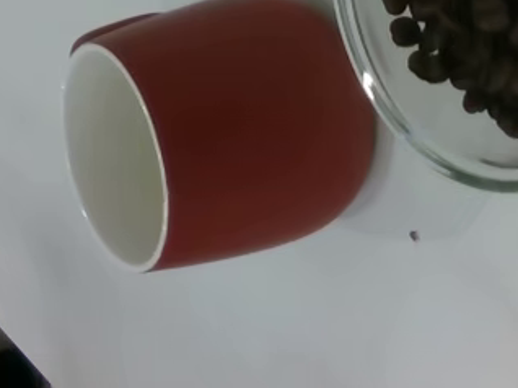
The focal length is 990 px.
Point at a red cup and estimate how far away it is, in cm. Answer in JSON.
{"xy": [220, 119], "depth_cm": 31.2}
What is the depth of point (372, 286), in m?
0.380
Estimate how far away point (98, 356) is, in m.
0.631
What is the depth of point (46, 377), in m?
0.726
